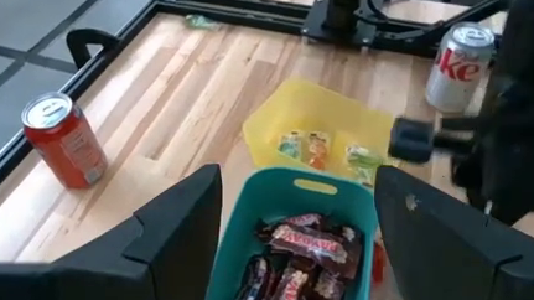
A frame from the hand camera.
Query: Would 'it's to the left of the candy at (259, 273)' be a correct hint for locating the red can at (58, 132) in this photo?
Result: Yes.
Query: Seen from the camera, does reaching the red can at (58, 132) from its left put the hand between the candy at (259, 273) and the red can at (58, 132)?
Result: No.
